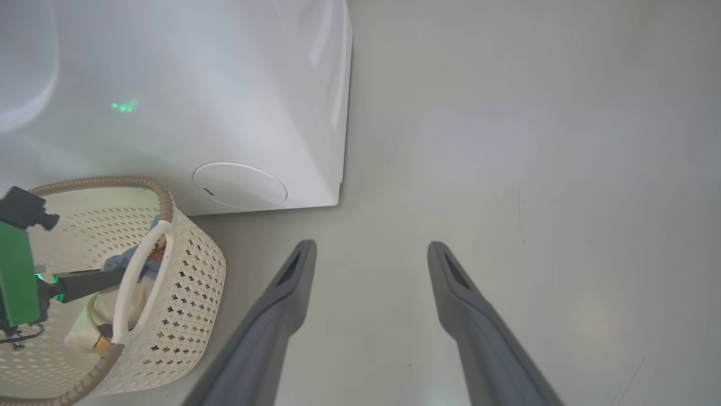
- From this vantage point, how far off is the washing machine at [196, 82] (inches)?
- Roughly 8.0 in.
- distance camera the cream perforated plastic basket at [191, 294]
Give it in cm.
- Roughly 28.8 cm.
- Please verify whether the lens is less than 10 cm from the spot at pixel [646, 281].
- No.
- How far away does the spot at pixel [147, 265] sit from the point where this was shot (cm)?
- Roughly 24.6 cm.
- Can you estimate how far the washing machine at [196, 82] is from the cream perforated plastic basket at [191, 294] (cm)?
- Roughly 21.0 cm.
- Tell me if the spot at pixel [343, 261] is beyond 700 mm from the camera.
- No.
